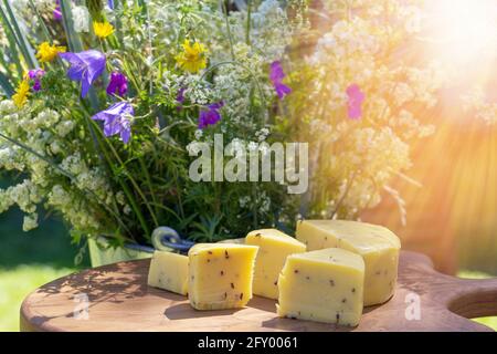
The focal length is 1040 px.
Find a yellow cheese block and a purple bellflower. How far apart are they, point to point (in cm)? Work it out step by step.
Yellow cheese block: pixel (361, 245), depth ≈ 96.4 cm
Purple bellflower: pixel (85, 68), depth ≈ 95.0 cm
Difference across the image ≈ 30.1 cm
Depth difference = 96.4 − 95.0 = 1.4 cm
Straight-line distance = √(difference across the image² + depth difference²) = √(30.1² + 1.4²) = 30.1 cm
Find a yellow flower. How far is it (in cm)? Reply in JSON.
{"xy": [192, 56], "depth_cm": 97.7}
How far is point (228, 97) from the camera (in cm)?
101.8
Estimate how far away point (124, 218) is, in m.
1.079
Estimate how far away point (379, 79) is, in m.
1.051
